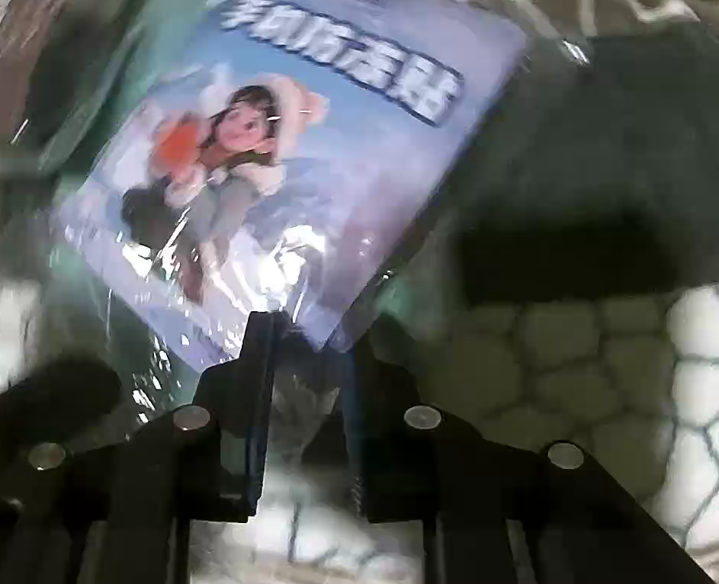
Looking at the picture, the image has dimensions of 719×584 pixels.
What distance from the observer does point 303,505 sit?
151mm

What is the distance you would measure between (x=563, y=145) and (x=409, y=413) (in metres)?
0.104

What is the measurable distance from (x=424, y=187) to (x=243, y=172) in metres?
0.052

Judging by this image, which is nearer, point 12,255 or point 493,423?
point 493,423

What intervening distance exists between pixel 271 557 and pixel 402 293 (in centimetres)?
10.8

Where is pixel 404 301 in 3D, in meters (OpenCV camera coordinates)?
(0.014, 0.003, 0.148)

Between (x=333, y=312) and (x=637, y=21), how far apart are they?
0.151m

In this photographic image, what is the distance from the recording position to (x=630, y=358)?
131 mm

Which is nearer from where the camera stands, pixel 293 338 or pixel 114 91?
pixel 293 338

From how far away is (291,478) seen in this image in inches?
6.02

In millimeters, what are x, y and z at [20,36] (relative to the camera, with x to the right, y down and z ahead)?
(-144, -104, 140)

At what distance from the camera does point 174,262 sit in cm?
13.6

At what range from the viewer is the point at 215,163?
0.134 metres

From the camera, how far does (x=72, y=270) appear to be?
17.9 cm

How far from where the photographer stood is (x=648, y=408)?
128 millimetres

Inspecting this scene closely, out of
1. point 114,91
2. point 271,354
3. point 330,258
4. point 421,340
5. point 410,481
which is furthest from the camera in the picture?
point 114,91

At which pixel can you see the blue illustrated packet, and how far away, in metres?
(299, 146), 0.128 metres

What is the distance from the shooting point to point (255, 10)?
138mm
